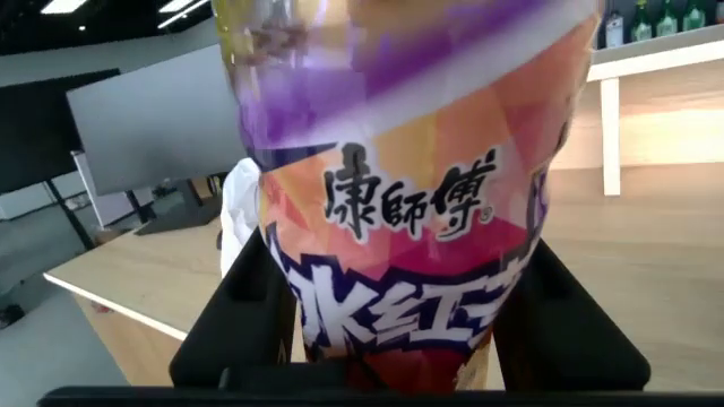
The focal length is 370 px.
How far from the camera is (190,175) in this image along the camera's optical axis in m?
0.964

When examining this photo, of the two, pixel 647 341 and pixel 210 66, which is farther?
pixel 210 66

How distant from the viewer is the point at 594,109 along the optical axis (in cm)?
55.1

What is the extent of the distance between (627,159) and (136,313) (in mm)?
784

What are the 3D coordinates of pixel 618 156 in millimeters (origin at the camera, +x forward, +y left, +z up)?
(475, -329, 61)

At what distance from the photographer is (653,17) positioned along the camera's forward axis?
58.17 inches

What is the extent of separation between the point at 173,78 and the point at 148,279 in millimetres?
511

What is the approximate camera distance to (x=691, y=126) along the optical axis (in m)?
0.487

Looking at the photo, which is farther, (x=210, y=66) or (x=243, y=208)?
(x=210, y=66)

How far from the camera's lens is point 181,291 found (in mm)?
615

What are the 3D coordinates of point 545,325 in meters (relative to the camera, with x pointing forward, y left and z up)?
(0.079, -0.039, -0.026)

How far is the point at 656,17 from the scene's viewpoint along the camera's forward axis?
147.5 centimetres

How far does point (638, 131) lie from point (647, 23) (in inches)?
55.09

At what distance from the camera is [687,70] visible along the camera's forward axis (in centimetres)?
46.0

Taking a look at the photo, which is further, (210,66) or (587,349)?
(210,66)

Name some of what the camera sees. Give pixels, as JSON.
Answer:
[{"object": "bottle", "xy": [408, 170]}]

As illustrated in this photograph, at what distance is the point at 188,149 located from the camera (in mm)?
948

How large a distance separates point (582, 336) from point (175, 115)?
104.1cm
